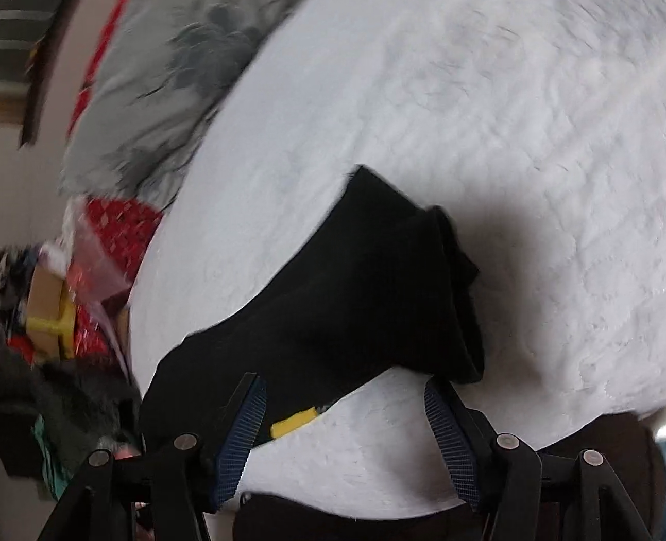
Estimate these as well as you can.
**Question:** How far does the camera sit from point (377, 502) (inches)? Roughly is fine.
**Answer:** 7 inches.

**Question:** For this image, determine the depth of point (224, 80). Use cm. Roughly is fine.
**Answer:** 42 centimeters.

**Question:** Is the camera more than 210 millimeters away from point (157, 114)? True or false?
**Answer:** True.

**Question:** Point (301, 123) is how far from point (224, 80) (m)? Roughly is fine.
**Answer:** 0.28 meters.

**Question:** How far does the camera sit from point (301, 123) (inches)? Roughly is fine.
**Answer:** 10 inches.

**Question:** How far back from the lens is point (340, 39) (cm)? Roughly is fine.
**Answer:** 24 centimeters.

